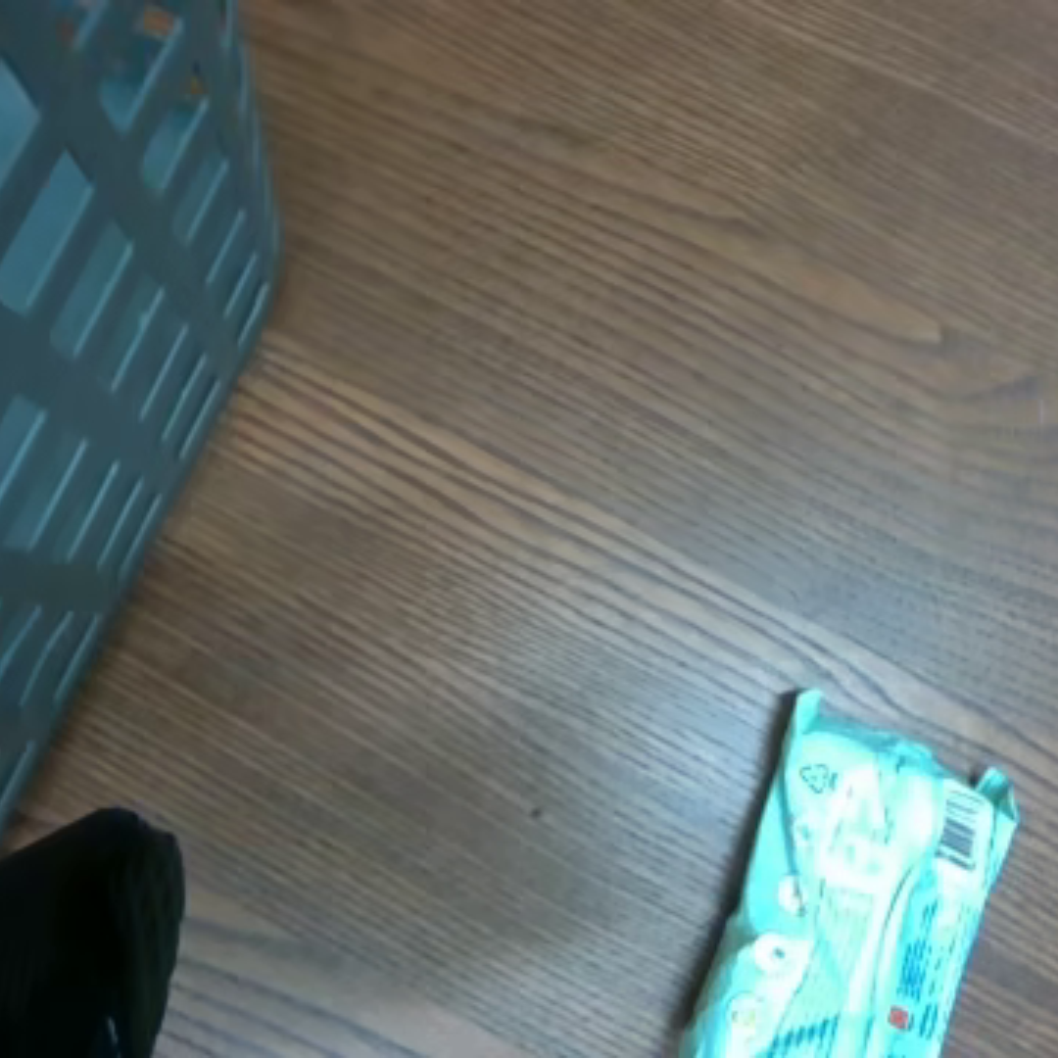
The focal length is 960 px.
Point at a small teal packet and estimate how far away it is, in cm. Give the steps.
Location: (880, 853)
Edges: (748, 873), (971, 947)
Size in the image = √((971 - 748)² + (947 - 873)²) = 235 px
True size ≈ 7.2 cm
Depth = focal length · true size / size in the image = 960 · 7.2 / 235 = 29.4 cm
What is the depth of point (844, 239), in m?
0.356
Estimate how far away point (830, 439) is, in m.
0.341
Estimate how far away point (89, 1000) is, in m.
0.085
